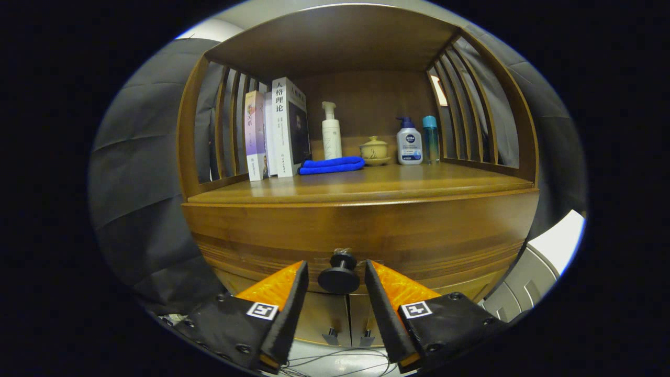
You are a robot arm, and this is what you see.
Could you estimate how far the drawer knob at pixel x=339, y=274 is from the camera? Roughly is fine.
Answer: Approx. 13 cm
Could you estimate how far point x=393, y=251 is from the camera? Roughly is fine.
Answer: Approx. 16 cm
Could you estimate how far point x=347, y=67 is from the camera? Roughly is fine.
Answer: Approx. 38 cm
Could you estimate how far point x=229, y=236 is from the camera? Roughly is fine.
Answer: Approx. 20 cm
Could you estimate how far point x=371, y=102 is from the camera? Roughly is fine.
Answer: Approx. 43 cm
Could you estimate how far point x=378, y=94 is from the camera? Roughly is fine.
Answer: Approx. 42 cm
